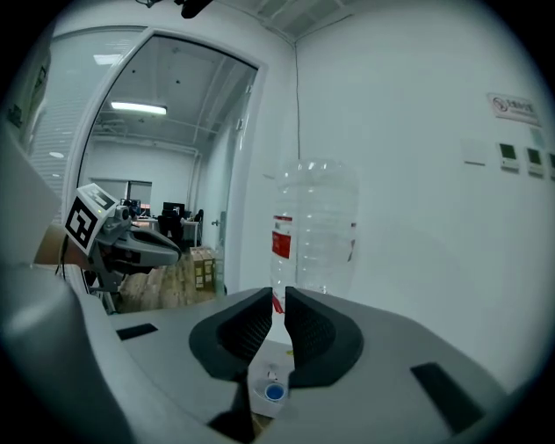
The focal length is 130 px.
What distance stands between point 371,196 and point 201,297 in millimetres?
2010

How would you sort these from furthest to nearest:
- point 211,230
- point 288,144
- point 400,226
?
point 211,230 → point 288,144 → point 400,226

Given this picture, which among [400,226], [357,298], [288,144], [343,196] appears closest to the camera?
[343,196]

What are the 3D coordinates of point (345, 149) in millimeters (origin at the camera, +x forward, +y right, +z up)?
(503, 299, 322)

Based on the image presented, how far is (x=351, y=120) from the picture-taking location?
467mm

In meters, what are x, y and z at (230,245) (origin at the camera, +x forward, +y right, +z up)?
(0.747, -0.275, -0.139)

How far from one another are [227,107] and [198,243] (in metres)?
3.380

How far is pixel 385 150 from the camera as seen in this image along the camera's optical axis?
37.5 cm

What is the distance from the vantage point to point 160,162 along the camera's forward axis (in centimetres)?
274.1

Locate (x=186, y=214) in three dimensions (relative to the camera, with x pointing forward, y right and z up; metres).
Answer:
(3.216, -2.481, 0.191)

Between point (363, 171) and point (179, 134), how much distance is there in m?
4.273

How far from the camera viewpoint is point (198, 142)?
309.9 cm

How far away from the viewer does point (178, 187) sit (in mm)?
3162

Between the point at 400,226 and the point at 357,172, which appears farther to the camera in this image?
the point at 357,172

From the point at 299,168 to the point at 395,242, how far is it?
0.407 meters

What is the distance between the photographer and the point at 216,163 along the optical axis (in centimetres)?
226.0

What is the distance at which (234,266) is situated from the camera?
766 millimetres

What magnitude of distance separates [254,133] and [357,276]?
3.091ft

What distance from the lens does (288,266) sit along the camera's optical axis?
12.46 inches

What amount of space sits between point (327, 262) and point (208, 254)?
6.556ft

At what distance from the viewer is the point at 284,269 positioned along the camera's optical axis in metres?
0.327

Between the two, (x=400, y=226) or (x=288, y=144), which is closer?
(x=400, y=226)

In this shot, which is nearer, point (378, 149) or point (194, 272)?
point (378, 149)
